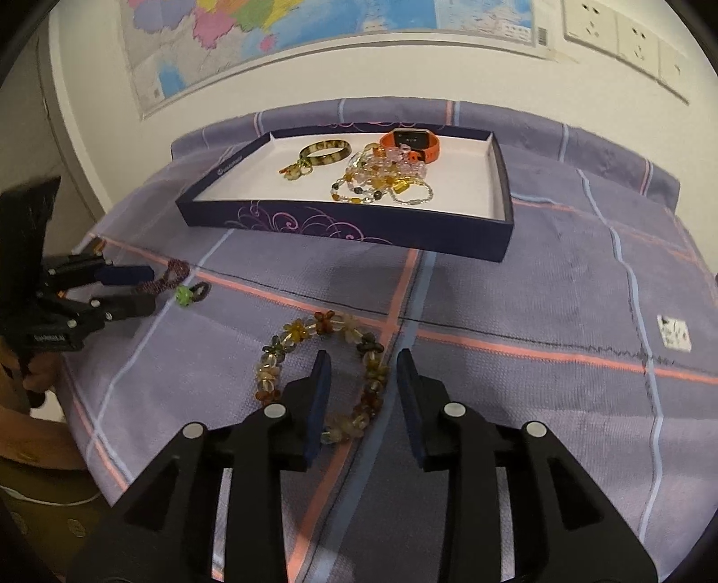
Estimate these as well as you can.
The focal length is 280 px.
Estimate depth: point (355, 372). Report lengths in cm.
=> about 12.8cm
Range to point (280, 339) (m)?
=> about 0.141m
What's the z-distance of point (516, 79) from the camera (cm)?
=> about 25.0cm
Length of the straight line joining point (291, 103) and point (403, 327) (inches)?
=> about 17.9in
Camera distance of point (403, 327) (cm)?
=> about 14.1cm
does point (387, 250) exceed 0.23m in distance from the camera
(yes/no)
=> no
